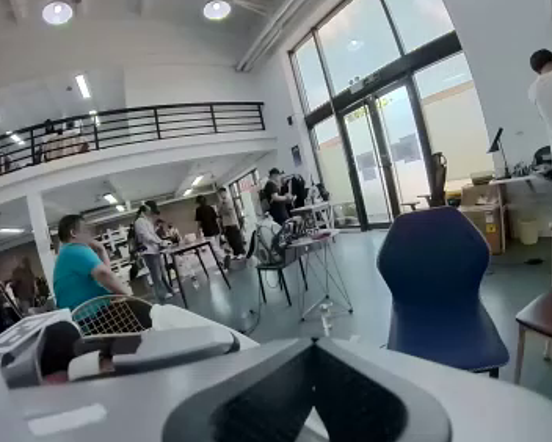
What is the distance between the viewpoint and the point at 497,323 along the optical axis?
0.960m

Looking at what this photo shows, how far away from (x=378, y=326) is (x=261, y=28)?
5.967 m

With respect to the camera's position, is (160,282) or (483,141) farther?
(160,282)

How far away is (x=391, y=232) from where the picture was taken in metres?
0.851

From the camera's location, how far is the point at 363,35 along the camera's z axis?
3169 millimetres

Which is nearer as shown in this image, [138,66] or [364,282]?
[364,282]

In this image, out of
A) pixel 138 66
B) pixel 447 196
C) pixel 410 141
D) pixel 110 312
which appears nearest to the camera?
pixel 110 312

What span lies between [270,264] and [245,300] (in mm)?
705

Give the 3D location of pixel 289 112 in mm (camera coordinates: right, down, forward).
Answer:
(235, -2300, 4766)

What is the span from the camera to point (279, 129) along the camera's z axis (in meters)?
5.192

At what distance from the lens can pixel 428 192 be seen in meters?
2.928

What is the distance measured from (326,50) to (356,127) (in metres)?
1.699

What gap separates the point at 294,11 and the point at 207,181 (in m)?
3.872

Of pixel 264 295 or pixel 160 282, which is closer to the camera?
pixel 264 295

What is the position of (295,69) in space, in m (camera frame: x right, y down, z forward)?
(0.339, -3.308, 4.691)

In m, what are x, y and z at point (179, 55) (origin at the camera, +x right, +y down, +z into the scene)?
(-2.254, -3.652, 4.640)

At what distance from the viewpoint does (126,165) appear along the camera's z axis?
13.488 ft

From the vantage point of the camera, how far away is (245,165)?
552.2 cm

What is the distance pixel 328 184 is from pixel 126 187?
4319 millimetres

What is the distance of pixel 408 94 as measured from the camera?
2832mm

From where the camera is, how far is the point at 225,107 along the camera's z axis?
5118 millimetres

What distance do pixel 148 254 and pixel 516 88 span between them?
4.949 metres

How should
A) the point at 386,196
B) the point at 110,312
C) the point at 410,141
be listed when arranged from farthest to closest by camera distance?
the point at 386,196, the point at 410,141, the point at 110,312
